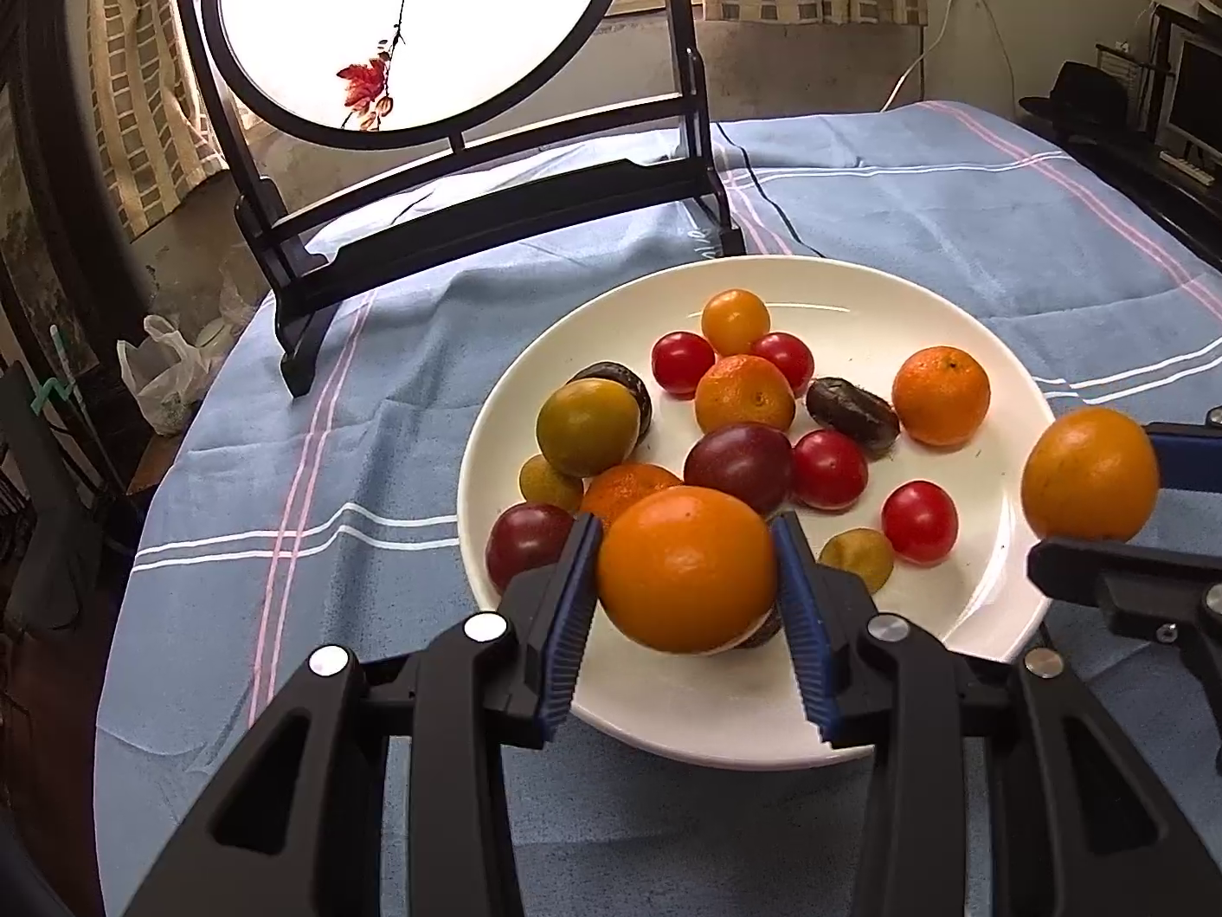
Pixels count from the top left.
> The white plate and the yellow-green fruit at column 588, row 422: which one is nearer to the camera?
Of the white plate and the yellow-green fruit at column 588, row 422, the one in front from the camera's view is the white plate.
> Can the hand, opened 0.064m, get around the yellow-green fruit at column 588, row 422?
Yes.
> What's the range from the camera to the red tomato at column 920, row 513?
The distance from the camera to the red tomato at column 920, row 513 comes out to 0.175m.
